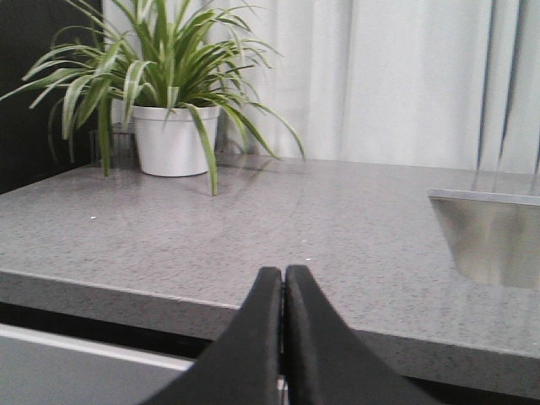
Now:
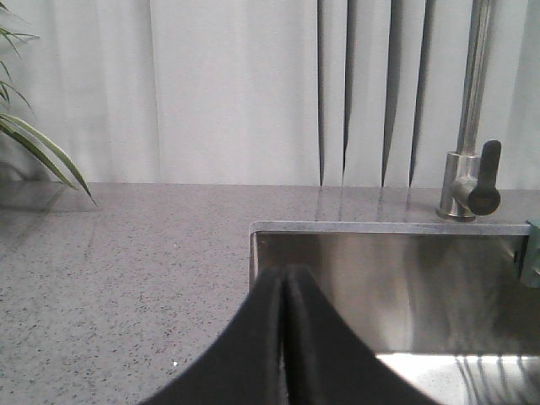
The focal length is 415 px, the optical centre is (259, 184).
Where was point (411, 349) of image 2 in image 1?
out of view
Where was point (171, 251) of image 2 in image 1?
[372, 200]
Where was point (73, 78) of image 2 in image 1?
[286, 80]
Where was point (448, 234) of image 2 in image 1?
out of view
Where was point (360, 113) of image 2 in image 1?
[519, 110]
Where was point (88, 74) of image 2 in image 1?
[297, 77]
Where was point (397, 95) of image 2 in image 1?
out of view
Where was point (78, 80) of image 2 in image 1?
[289, 82]
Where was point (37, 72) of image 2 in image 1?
[261, 76]
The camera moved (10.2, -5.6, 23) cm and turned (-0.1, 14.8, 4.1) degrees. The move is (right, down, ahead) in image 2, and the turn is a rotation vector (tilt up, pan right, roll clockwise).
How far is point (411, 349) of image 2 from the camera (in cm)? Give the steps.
Match in image 1: out of view, so can't triangulate
Depth by eye ≈ 59.3 cm
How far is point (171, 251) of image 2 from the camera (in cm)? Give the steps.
Match in image 1: (372, 200)
Lens distortion: small
Corrected for the turn = (372, 200) rotated by (0.1, -14.8, -4.1) degrees = (263, 195)
Disparity in x = 263 - 171 = 92 px
Pixels from centre = 263 - 259 = 4 px
Depth = (focal length · move right - pixels from centre · move ahead) / disparity = (415 · 10.2 - 4 · 23) / 92 = (4233 - 92) / 92 = 4141 / 92 = 45.0 cm
